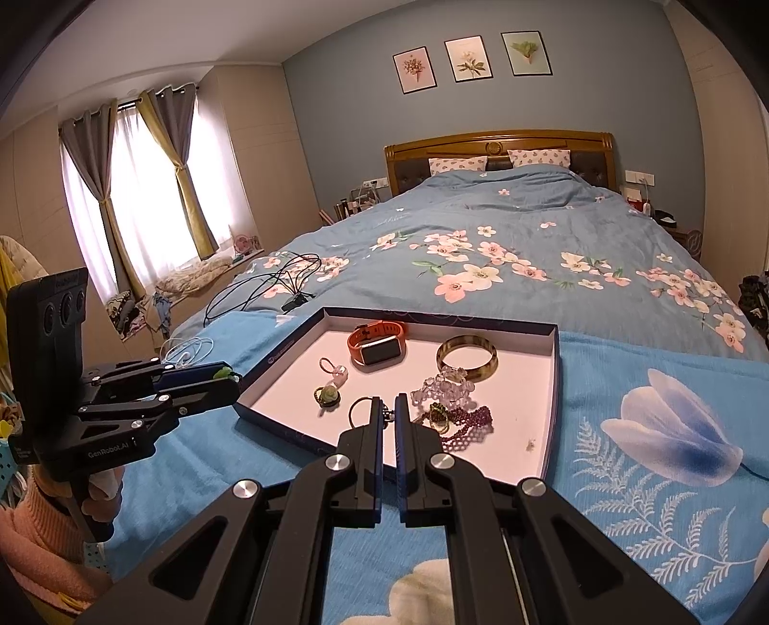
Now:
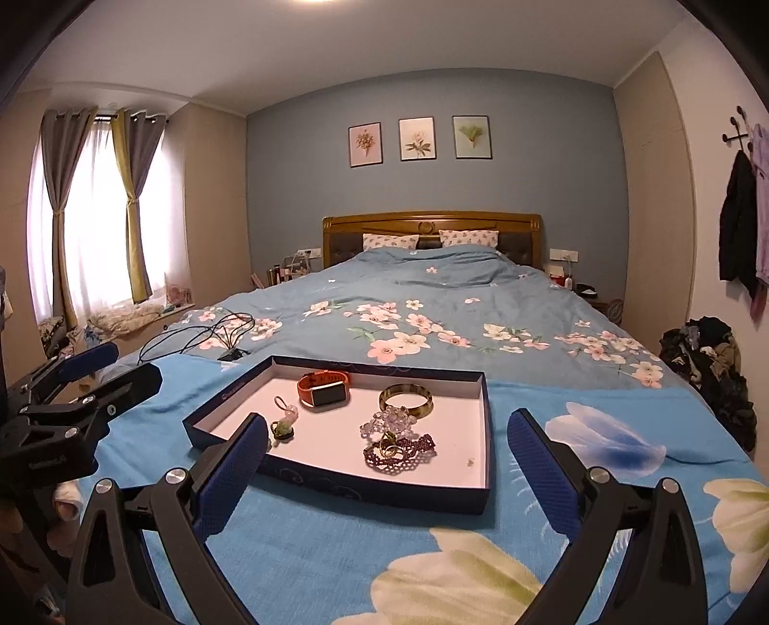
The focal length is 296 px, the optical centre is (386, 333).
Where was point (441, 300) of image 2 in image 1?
[515, 225]
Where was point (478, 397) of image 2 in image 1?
[550, 355]
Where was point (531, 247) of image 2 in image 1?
[605, 167]
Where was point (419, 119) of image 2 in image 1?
[466, 39]
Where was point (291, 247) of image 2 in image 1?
[356, 180]
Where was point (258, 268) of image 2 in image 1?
[325, 204]
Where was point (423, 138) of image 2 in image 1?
[475, 58]
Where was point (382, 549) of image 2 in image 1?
[413, 547]
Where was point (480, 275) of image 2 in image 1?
[554, 196]
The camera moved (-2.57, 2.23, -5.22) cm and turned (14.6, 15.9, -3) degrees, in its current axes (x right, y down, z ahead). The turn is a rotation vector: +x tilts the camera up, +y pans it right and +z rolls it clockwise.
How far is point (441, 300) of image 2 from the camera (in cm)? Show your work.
In image 1: (515, 225)
Lens distortion: too large to triangulate
Estimated depth ≈ 110.3 cm
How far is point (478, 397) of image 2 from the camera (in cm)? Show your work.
In image 1: (550, 355)
Lens distortion: too large to triangulate
Estimated depth ≈ 34.1 cm
